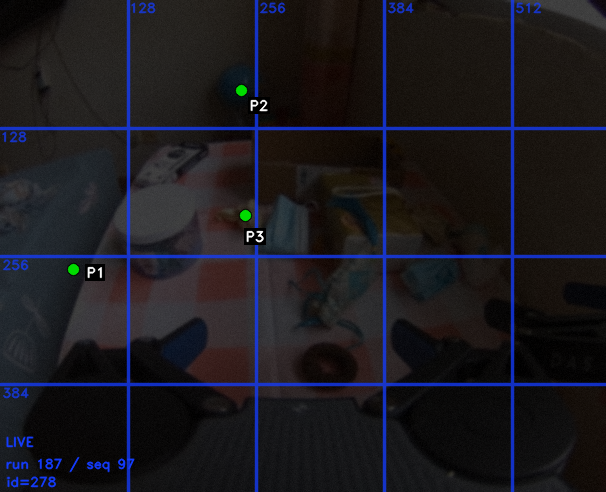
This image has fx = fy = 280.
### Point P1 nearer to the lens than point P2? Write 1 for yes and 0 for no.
1

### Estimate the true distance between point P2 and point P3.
91.3 cm

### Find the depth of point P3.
34.7 cm

